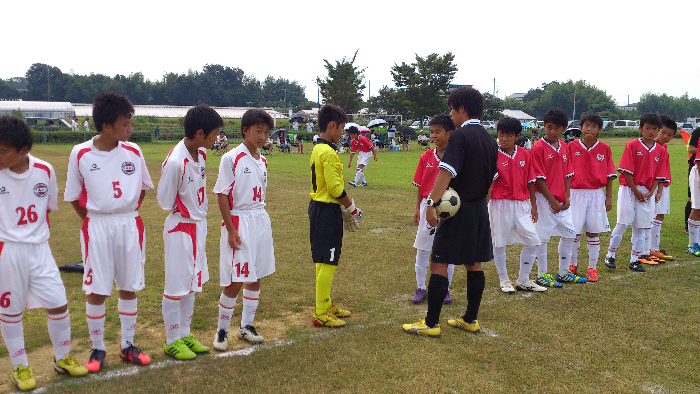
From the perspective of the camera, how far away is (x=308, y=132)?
1652 inches

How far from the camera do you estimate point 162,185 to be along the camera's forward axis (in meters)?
3.49

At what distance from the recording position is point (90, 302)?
11.1ft

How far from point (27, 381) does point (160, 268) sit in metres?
3.00

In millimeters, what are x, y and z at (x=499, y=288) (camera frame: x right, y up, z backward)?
(1839, -1120, -5602)

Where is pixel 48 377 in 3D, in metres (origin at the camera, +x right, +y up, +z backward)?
(-2.19, -1.31, -3.30)

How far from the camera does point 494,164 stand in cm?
416

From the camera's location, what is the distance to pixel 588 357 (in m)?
3.72

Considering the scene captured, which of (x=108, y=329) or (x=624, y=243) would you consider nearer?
(x=108, y=329)

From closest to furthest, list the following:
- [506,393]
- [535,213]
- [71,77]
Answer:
[506,393] → [535,213] → [71,77]

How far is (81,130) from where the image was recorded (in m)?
34.3

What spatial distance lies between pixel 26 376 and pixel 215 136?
217 centimetres

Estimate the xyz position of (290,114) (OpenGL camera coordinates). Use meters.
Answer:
(-8.86, 12.28, -67.94)

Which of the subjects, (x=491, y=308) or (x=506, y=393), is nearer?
(x=506, y=393)

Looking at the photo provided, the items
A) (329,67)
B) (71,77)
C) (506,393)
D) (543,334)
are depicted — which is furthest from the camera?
(71,77)

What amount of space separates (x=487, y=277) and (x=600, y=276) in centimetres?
154

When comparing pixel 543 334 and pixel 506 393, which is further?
pixel 543 334

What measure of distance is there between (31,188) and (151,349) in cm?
157

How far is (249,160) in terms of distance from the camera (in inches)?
152

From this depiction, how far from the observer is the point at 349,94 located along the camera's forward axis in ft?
169

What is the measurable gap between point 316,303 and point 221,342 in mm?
971

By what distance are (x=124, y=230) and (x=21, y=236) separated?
2.04ft

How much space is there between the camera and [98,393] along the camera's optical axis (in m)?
3.03
